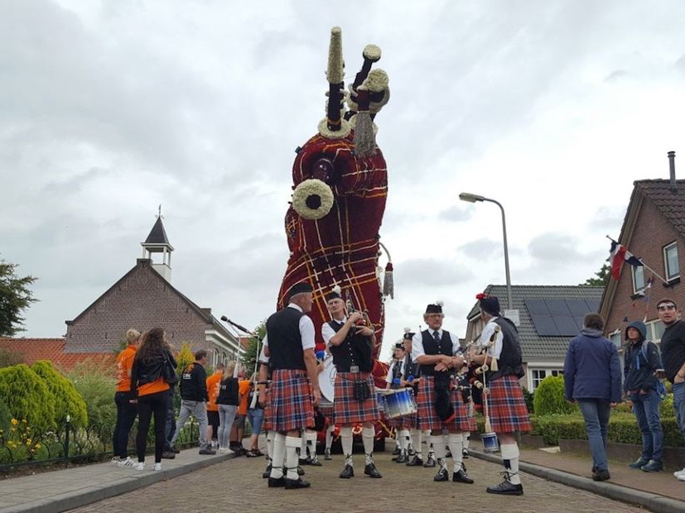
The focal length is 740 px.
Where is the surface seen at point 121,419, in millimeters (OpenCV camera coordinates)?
(-2993, 2214, 10051)

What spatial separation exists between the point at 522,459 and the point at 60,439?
690 cm

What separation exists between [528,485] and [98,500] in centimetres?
475

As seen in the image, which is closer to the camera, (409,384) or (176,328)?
(409,384)

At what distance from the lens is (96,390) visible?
542 inches

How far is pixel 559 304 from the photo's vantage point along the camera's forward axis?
3803 centimetres

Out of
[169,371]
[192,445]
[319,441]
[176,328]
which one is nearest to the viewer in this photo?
[169,371]

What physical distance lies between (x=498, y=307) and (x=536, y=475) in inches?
137

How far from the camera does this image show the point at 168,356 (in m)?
9.26

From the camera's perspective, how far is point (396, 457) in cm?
1175

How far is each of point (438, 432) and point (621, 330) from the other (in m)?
16.8

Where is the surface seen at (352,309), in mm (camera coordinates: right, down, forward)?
(178, 953, 13194)

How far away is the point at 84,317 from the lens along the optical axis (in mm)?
52197

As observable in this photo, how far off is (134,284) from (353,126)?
42001 mm

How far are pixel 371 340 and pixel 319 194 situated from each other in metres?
4.41

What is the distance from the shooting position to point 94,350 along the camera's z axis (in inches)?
2030

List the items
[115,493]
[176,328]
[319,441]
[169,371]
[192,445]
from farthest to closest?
[176,328]
[192,445]
[319,441]
[169,371]
[115,493]

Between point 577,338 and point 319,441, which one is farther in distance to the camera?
point 319,441

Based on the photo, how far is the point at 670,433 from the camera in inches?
346

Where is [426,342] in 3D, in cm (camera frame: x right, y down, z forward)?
(92, 93, 805)

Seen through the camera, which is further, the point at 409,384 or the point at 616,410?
the point at 616,410

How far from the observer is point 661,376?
8209 mm

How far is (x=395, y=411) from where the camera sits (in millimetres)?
8953
